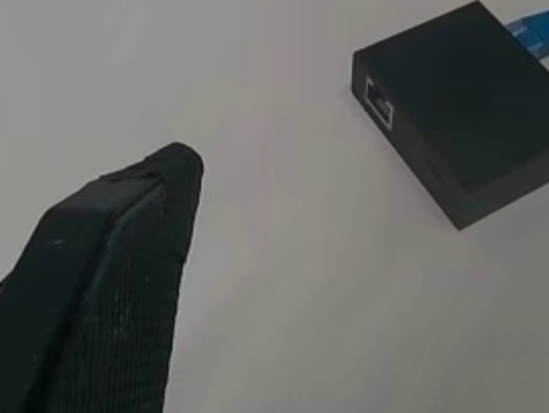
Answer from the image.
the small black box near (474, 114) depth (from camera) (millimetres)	213
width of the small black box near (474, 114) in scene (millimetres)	46
